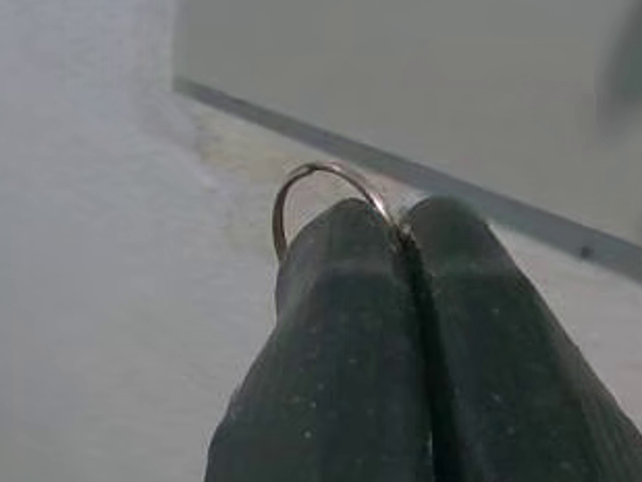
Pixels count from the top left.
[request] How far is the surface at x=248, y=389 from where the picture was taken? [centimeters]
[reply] 6.9 cm.
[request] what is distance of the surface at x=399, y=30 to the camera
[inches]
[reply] 8.9 in.
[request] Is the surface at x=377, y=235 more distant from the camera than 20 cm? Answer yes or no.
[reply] No.
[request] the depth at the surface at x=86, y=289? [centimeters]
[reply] 35.2 cm.
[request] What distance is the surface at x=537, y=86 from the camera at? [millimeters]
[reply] 209 mm.
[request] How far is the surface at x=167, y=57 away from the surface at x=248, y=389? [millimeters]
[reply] 228 mm.
